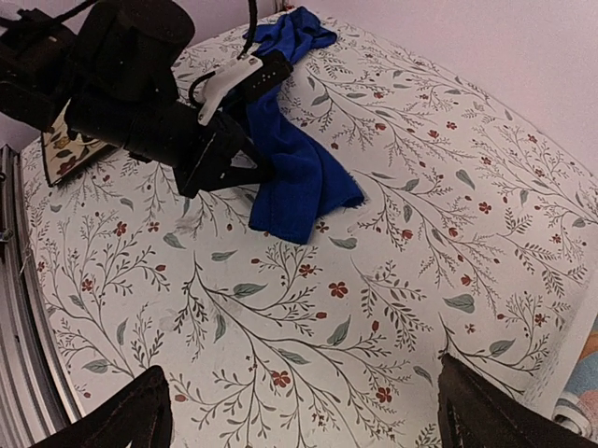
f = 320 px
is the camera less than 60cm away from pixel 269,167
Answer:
yes
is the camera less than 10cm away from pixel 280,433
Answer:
no
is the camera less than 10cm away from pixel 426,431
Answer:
no
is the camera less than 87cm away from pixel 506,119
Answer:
yes
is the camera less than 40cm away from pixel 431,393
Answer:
yes
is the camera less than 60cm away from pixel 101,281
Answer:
yes
